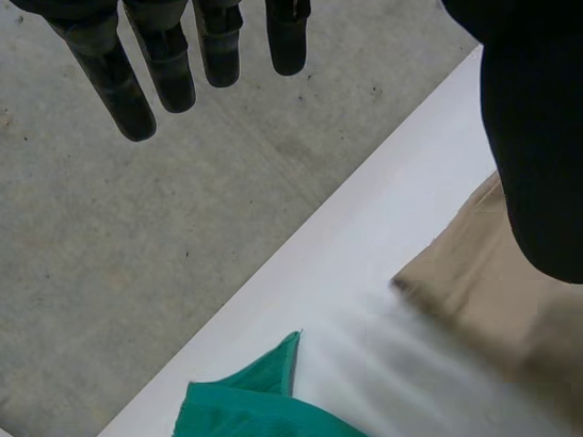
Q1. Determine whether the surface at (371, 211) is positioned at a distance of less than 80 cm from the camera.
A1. Yes

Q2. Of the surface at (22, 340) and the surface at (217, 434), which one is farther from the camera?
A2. surface at (22, 340)

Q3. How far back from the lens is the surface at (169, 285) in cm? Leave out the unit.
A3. 65.6

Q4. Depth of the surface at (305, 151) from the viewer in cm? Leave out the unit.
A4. 70.3

